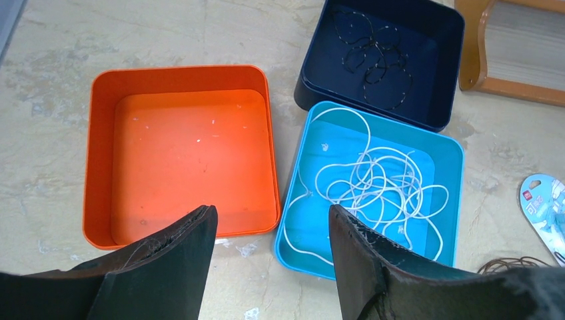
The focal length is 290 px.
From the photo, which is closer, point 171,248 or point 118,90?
point 171,248

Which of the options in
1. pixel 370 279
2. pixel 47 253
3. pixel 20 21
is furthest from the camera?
pixel 20 21

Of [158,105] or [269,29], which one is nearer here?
[158,105]

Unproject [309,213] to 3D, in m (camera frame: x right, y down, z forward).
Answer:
(0.027, 0.060, 0.341)

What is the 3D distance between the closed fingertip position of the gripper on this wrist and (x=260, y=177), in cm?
19.9

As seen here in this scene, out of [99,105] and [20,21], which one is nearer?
[99,105]

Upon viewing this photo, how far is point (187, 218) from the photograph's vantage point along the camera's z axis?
118mm

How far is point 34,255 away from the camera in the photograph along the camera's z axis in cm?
29.8

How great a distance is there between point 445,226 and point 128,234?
352 mm

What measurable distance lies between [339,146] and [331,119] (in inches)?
1.44

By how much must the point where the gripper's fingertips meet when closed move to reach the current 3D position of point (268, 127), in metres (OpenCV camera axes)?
(-0.013, -0.065, 0.179)

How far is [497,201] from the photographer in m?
0.377

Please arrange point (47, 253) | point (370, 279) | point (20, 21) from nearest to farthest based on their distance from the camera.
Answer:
point (370, 279) → point (47, 253) → point (20, 21)

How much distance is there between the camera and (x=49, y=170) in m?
0.321

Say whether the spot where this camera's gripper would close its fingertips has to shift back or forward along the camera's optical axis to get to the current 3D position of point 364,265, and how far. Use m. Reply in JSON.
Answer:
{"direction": "back", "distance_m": 0.064}

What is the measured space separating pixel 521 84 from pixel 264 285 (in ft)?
1.455

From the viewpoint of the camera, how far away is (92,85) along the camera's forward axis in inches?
11.43

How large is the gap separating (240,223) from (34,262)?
216 millimetres

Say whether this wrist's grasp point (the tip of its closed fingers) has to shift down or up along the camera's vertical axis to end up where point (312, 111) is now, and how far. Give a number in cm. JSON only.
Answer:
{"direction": "up", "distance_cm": 8.1}

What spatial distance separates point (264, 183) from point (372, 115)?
0.147 m

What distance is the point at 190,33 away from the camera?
387mm

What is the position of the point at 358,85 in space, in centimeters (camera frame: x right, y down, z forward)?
(9.9, -10.6, 39.5)

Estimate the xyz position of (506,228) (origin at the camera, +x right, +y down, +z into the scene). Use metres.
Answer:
(0.287, 0.085, 0.369)

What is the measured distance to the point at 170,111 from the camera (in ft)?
1.158

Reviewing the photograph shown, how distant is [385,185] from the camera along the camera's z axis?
35.4 cm

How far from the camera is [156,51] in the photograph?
1.227 ft

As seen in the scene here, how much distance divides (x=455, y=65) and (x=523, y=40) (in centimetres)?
19.9
